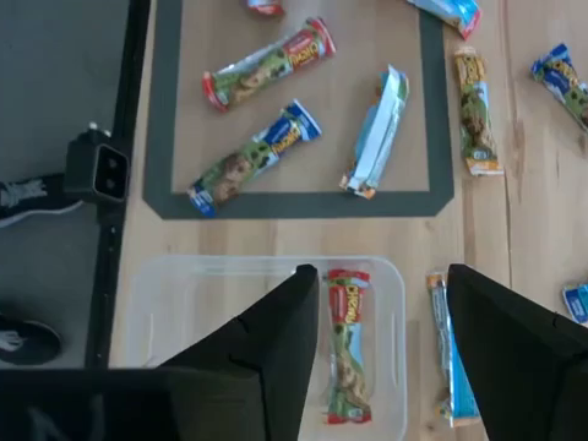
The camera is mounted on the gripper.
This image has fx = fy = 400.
Which direction and how far sideways to align the fingertips with the blue bar @ x=447, y=355? Answer in a sentence.
That's 2.8 inches to the right.
What depth would a depth sensor at the camera report for the blue bar @ x=447, y=355? Tell me briefly.
Estimated at 13.5 inches.
In the wrist camera, up or down from the end effector centerline, how far is the blue bar @ x=447, y=355? Tell me briefly.
A correction of 6.9 inches down.
